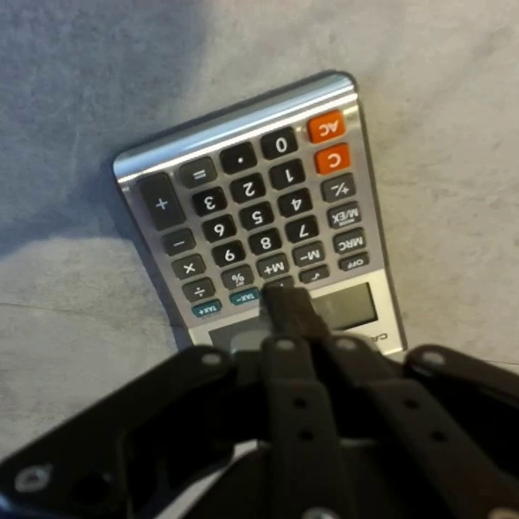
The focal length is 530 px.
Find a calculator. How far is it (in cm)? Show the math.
Position in the image: (249, 186)
Opposite edges: (149, 252), (378, 208)
Size in pixels = √((378 - 149)² + (252 - 208)²) = 233 px
Physical size ≈ 10.2 cm
Depth = focal length · physical size / size in pixels = 530 · 10.2 / 233 = 23.2 cm
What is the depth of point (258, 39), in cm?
19.6
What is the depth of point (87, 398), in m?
0.307
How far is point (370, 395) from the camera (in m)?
0.100
